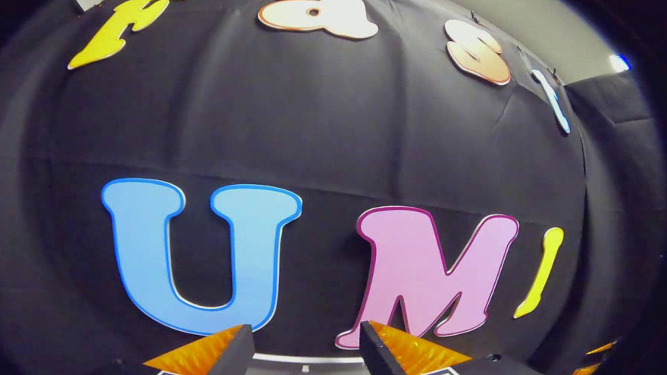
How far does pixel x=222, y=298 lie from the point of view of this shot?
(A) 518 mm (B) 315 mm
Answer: (B)
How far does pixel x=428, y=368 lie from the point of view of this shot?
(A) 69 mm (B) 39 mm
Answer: (A)
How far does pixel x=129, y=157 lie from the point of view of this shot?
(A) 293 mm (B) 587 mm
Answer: (A)
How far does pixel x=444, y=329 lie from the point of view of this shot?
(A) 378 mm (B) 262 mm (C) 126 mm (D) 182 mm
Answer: (A)
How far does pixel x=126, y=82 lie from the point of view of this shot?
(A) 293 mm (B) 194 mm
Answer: (A)
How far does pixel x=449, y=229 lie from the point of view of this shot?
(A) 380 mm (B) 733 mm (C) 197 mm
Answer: (A)
